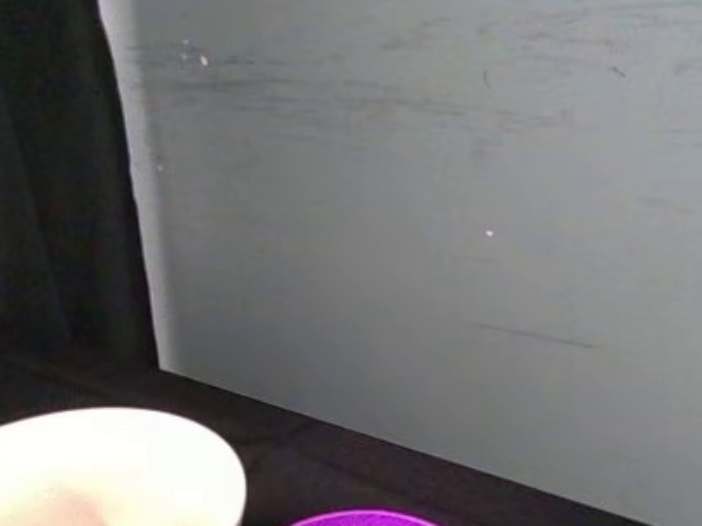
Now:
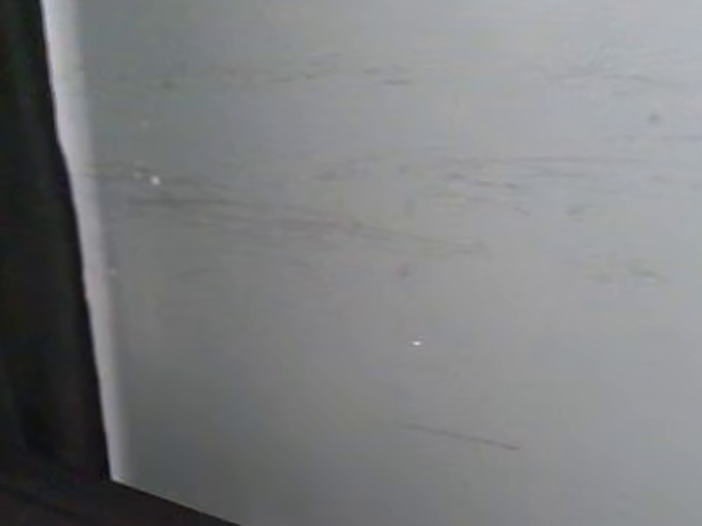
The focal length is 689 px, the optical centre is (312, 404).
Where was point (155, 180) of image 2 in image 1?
[204, 60]
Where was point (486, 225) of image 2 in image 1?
[575, 91]
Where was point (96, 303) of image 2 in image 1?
[143, 203]
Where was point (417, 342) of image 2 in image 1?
[489, 231]
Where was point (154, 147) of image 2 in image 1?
[201, 22]
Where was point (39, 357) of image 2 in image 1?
[85, 259]
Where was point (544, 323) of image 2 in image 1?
[637, 203]
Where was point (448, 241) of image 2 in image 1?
[530, 112]
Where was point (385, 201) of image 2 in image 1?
[459, 69]
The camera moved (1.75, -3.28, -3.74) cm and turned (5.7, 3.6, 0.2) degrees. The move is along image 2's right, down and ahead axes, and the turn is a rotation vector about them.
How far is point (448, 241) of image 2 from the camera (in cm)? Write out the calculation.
In image 1: (530, 112)
Lens distortion: small
With the camera's turn undone = (530, 112) rotated by (-5.7, -3.6, -0.2) degrees = (476, 193)
Shift in y = 193 - 241 = -48 px
Pixels from centre = 193 - 404 = -211 px
Depth = (focal length * move down - pixels from centre * move ahead) / shift = (689 * (-3.28) - (-211) * (-3.74)) / (-48) = (-2259.92 - 789.14) / (-48) = -3049.06 / (-48) = 63.5 cm
